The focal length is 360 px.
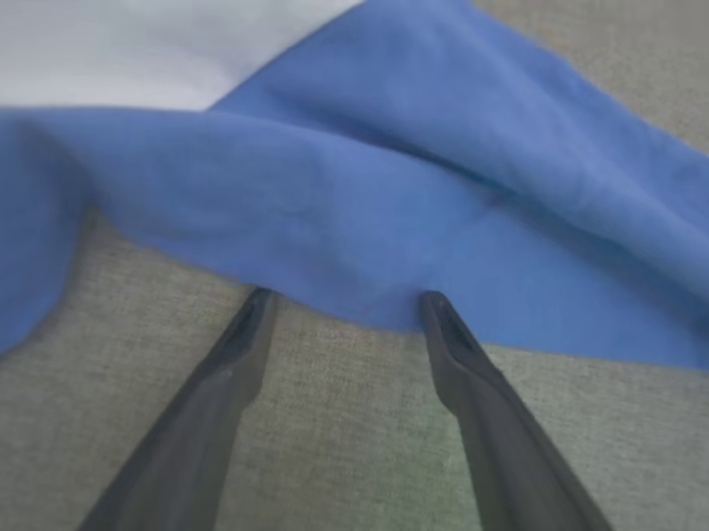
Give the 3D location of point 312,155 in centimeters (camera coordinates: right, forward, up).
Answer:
(-1.1, 9.2, 2.8)

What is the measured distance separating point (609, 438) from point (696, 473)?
0.036 metres

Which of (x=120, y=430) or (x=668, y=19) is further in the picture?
(x=668, y=19)

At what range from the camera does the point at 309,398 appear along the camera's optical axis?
0.310ft

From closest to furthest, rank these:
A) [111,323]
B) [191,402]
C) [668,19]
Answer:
[191,402], [111,323], [668,19]

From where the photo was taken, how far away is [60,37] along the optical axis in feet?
0.303

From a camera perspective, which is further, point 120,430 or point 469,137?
point 469,137

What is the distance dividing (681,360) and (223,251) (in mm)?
147

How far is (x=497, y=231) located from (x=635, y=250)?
4.3cm

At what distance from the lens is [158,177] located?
8.5 centimetres

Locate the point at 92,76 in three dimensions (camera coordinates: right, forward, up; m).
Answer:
(-0.070, 0.092, 0.051)

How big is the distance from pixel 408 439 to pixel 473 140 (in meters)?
0.084

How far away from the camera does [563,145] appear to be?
11.0cm

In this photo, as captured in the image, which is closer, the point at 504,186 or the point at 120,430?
the point at 120,430

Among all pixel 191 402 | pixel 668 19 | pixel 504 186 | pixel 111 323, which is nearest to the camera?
pixel 191 402

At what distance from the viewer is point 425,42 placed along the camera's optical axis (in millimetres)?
104

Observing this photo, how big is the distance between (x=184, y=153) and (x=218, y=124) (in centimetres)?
1.1

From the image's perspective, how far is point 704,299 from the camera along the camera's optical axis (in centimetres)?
11.8

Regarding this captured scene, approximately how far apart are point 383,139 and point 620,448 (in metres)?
0.116

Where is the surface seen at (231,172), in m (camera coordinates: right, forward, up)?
(-0.030, 0.089, 0.023)

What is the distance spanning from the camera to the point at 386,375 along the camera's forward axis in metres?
0.099

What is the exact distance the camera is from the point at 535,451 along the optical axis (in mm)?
62

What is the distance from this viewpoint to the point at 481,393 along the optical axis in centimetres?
7.4
